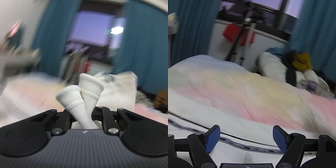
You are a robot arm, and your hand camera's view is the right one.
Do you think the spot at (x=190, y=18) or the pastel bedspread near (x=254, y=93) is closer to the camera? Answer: The pastel bedspread near (x=254, y=93)
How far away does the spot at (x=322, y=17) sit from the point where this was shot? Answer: 148.1 cm
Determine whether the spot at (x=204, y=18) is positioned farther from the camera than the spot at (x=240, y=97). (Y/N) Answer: Y
